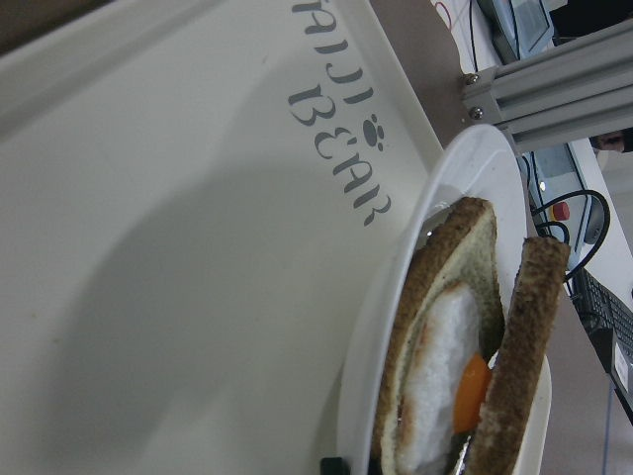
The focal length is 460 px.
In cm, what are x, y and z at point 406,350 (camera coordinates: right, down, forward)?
(2.9, 3.7, 15.1)

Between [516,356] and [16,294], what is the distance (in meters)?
0.163

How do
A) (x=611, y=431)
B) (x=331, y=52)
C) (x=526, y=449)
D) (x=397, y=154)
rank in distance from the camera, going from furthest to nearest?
(x=611, y=431), (x=526, y=449), (x=397, y=154), (x=331, y=52)

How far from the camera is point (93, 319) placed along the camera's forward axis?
0.466 feet

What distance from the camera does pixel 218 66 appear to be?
18.8 cm

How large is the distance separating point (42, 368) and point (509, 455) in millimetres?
151

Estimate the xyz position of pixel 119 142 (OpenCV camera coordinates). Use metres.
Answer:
(-0.067, -0.033, 0.155)

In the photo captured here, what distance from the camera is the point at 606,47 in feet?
0.912

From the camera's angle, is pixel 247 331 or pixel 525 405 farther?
pixel 247 331

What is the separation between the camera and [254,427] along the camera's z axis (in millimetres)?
177

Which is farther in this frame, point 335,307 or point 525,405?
point 335,307

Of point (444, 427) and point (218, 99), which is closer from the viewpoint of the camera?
point (444, 427)

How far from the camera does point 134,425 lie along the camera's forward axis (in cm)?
14.6

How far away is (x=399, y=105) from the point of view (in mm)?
277

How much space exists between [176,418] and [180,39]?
14.0cm

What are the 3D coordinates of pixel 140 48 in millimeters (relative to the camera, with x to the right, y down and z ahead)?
(-63, -68, 164)

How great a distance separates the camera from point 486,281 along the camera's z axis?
18.0cm

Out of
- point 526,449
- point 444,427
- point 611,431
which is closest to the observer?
point 444,427

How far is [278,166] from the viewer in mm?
204

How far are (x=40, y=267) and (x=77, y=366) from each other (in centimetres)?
3.1

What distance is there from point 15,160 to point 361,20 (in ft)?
0.640

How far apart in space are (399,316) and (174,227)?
8.5 cm

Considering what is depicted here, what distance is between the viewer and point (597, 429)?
0.474 m
